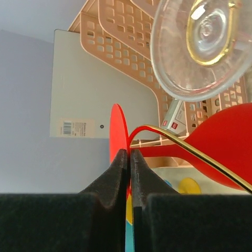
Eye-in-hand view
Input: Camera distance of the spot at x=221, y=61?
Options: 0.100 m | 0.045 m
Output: 0.100 m
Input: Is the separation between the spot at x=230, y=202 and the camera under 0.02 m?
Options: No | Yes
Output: No
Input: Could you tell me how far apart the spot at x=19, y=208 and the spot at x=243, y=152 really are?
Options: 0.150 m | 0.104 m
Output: 0.150 m
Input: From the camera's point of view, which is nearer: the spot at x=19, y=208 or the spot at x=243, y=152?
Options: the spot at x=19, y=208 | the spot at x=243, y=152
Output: the spot at x=19, y=208
